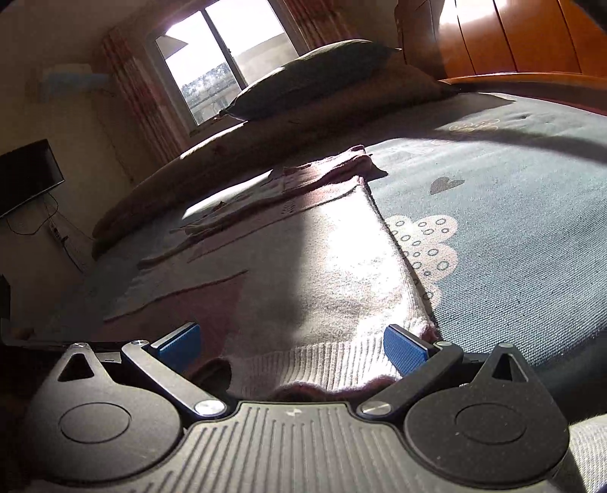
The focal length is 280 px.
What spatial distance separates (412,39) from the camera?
1.064 m

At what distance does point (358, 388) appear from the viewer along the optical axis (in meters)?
0.129

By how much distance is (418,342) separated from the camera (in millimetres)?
100

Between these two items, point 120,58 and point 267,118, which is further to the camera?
point 120,58

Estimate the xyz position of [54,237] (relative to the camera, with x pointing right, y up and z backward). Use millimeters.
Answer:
(-1755, 171, -1527)

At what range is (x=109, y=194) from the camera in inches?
86.24

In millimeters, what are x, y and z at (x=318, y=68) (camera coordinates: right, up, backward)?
(93, 721, -879)

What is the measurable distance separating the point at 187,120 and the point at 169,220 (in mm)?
2212

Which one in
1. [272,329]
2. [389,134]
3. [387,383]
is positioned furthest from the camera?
[389,134]

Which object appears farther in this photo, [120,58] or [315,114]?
[120,58]

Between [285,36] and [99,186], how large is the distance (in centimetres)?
224.7

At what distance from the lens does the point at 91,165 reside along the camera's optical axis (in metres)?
2.001

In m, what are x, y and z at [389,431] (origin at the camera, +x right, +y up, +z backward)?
(0.020, -0.036, -0.050)

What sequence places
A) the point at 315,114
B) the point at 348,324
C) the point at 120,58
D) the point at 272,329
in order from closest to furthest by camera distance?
the point at 348,324 < the point at 272,329 < the point at 315,114 < the point at 120,58

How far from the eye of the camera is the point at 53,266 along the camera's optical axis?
1474mm

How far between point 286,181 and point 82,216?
7.160 ft

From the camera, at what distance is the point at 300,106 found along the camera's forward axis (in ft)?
3.204

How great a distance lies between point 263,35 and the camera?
2117 mm

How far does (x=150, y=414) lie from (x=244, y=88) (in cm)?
299.3

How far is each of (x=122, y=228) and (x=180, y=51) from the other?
2.274 meters

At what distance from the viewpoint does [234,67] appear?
7.588 feet

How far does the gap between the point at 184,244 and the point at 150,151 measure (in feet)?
8.975

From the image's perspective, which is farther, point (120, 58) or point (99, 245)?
point (120, 58)
